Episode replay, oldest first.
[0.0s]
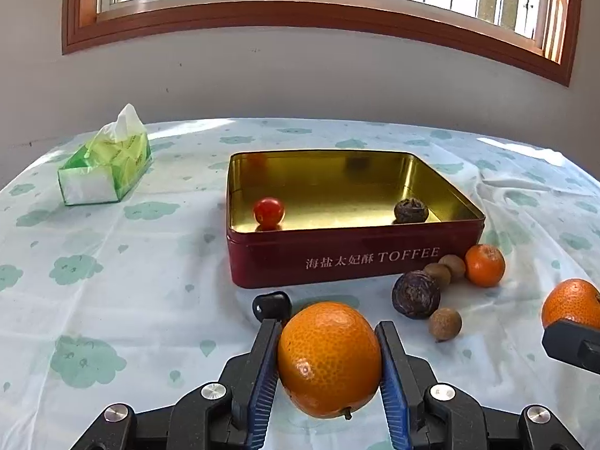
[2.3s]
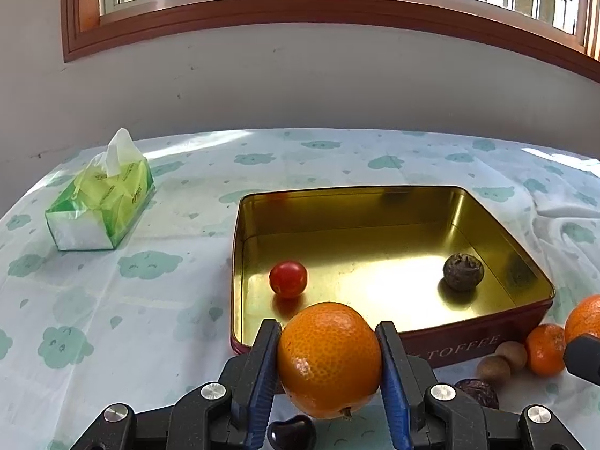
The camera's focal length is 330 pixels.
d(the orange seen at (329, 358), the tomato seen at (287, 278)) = 16 centimetres.
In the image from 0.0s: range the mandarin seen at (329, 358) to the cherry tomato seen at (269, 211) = 24 centimetres.
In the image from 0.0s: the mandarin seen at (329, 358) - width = 3 centimetres.
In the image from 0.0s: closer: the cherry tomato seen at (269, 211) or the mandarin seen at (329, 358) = The mandarin.
